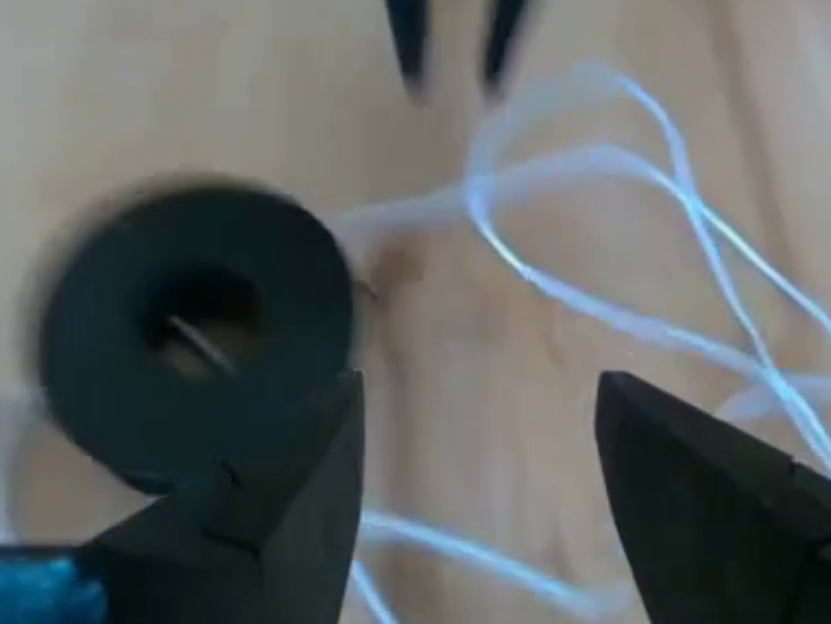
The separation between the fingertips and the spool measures 7.8 centimeters.
